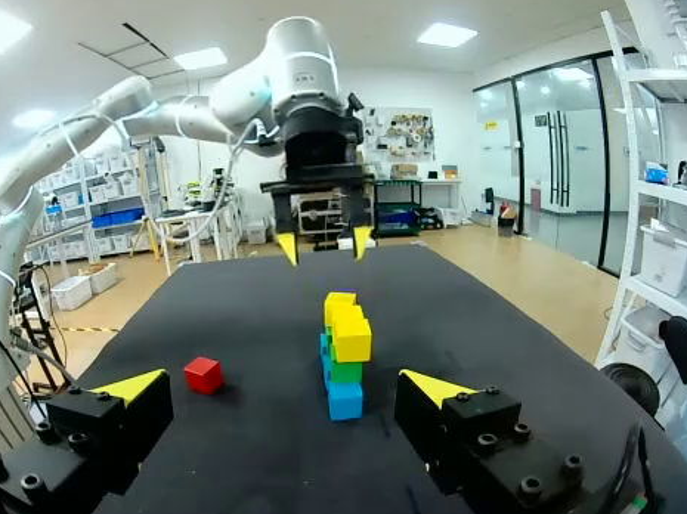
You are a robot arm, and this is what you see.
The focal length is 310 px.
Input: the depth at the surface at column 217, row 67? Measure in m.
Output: 3.516 m.
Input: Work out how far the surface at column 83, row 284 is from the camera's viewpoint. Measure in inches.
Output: 88.2 in.
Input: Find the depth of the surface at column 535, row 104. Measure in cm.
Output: 330.6 cm.
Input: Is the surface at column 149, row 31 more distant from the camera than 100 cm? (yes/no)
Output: Yes.
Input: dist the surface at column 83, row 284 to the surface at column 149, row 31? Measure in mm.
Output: 2663 mm.
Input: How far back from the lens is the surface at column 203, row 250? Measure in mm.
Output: 3429 mm.
